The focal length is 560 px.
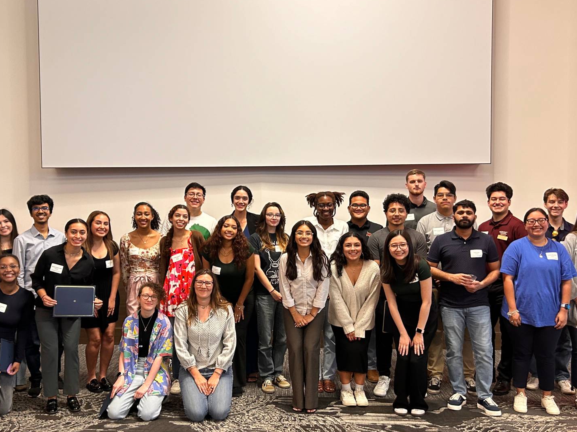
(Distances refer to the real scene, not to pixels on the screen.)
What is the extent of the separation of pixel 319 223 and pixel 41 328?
231cm

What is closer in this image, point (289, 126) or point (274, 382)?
point (274, 382)

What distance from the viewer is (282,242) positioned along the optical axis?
4.60m

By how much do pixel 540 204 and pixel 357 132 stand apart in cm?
219

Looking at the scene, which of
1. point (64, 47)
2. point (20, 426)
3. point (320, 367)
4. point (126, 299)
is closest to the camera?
point (20, 426)

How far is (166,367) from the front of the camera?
3.93 metres

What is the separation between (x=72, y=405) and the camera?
3865 mm

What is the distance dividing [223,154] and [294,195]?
0.91m

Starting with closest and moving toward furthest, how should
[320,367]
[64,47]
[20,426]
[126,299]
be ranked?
[20,426], [126,299], [320,367], [64,47]

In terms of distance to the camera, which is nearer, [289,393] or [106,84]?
[289,393]

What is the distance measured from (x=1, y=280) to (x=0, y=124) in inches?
124

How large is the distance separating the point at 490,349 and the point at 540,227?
3.03 feet

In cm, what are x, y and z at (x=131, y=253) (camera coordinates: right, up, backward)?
(-123, -29, -430)

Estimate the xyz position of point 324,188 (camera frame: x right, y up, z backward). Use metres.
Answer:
(0.40, 0.31, -6.40)

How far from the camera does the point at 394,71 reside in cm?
625

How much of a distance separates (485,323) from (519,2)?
4.04 metres

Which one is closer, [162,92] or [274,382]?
[274,382]

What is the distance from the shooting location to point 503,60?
21.1 feet

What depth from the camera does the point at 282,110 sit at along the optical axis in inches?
245

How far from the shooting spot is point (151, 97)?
617cm

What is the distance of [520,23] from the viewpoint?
6.42m

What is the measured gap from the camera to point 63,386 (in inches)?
171

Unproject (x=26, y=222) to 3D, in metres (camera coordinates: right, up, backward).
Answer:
(-3.07, -0.07, -6.39)
